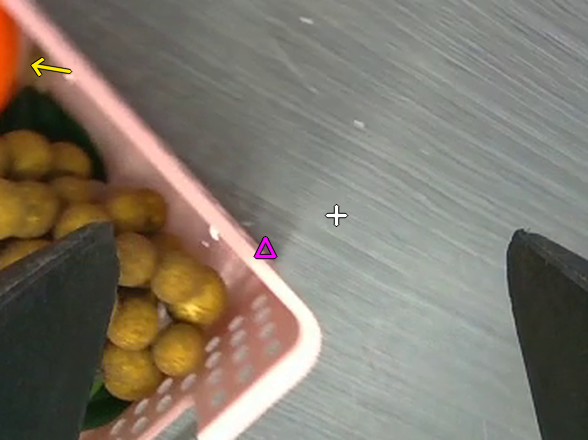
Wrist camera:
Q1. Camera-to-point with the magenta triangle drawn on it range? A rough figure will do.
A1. around 13 inches

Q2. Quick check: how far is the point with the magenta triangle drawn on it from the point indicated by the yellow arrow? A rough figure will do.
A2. around 5 inches

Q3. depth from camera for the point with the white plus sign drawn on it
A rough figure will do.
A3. around 13 inches

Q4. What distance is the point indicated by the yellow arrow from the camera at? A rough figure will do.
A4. around 11 inches

